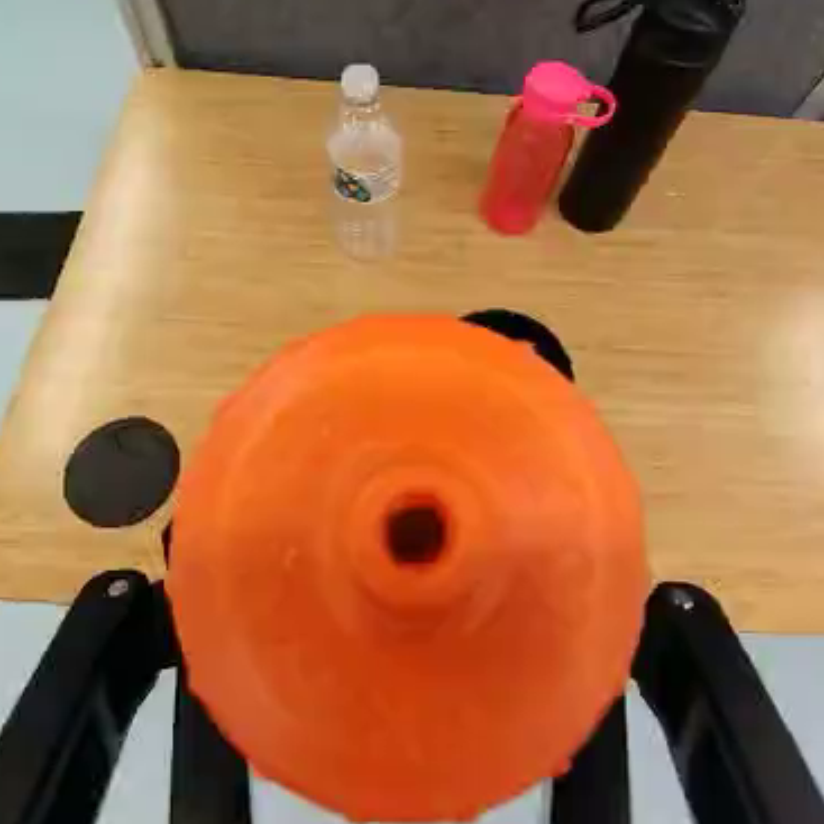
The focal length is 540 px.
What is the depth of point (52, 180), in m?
1.51
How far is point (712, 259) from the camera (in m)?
0.59
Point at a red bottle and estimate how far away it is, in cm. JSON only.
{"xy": [537, 138], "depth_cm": 48.0}
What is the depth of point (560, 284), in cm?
56.9
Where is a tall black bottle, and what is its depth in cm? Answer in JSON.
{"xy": [690, 12], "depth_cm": 39.1}
